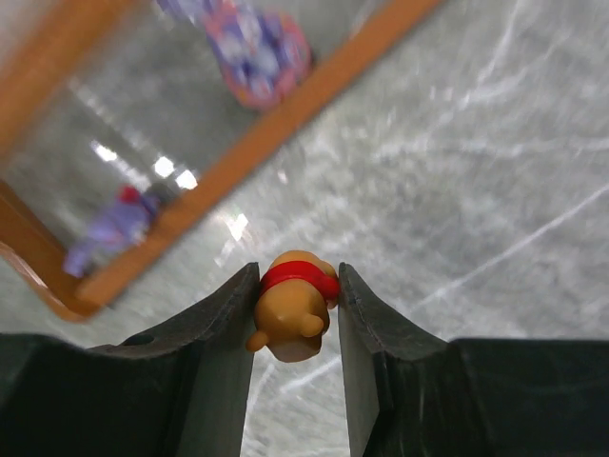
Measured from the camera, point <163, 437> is 6cm away.
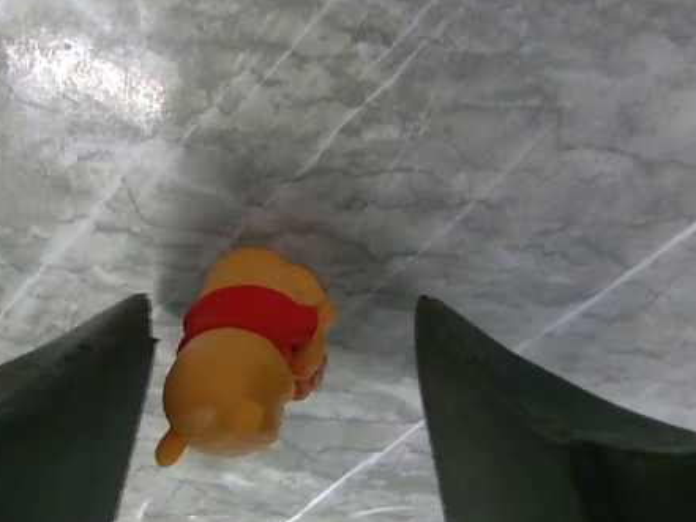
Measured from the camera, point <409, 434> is 18cm away.
